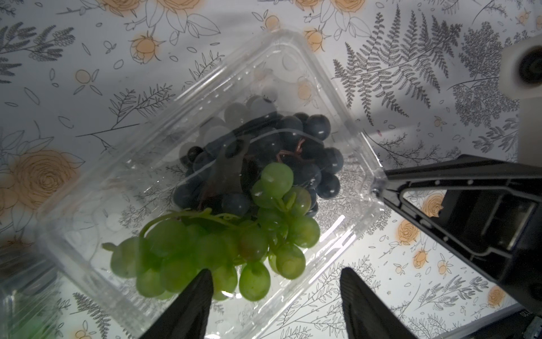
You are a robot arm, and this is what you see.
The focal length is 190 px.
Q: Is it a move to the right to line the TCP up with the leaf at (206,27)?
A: No.
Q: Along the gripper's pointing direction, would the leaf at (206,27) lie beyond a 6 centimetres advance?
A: Yes.
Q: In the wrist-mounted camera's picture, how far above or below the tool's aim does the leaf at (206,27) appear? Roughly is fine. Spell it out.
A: Up by eleven centimetres.
